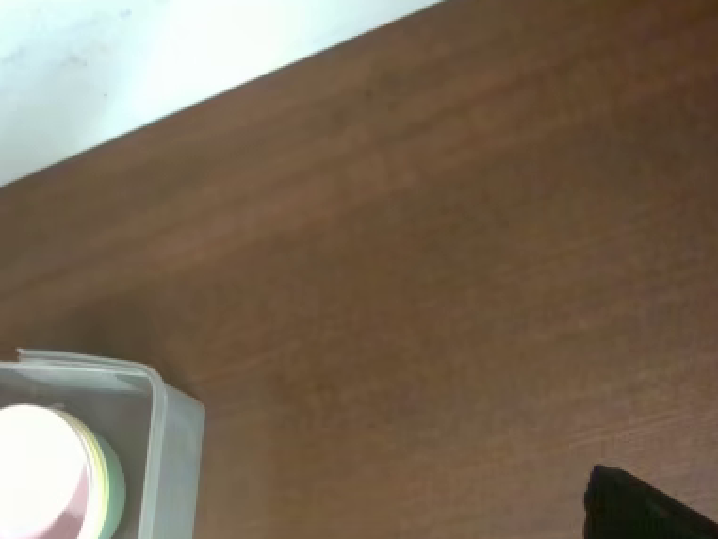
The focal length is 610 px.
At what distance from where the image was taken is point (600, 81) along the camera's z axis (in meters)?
0.48

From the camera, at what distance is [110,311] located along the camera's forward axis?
48.0 cm

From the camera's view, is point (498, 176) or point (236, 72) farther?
point (236, 72)

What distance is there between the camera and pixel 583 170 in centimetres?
45.6

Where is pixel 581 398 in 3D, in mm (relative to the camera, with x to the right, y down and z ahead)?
(137, 81, 408)

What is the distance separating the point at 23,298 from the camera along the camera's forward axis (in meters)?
0.50

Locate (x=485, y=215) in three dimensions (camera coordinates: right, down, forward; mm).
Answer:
(88, -38, 457)

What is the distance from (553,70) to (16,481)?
1.631 ft

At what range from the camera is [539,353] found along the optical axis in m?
0.42

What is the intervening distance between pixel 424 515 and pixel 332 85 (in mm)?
337

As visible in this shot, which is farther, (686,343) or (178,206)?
(178,206)

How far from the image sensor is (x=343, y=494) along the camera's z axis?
40.9cm

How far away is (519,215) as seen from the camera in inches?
17.83

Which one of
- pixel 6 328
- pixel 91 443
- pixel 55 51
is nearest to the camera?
pixel 91 443

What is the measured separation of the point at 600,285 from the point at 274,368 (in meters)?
0.23

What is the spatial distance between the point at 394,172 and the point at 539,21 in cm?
16.3

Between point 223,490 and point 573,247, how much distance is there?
29.4 centimetres

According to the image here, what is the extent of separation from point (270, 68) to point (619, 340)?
345 millimetres

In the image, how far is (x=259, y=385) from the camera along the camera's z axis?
44.1cm

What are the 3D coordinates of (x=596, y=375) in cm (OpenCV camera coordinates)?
(14.7, 6.7, 41.1)

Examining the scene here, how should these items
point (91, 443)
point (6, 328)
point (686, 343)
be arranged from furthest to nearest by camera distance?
1. point (6, 328)
2. point (686, 343)
3. point (91, 443)

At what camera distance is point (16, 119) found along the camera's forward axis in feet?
1.58

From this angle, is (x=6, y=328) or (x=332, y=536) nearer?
(x=332, y=536)
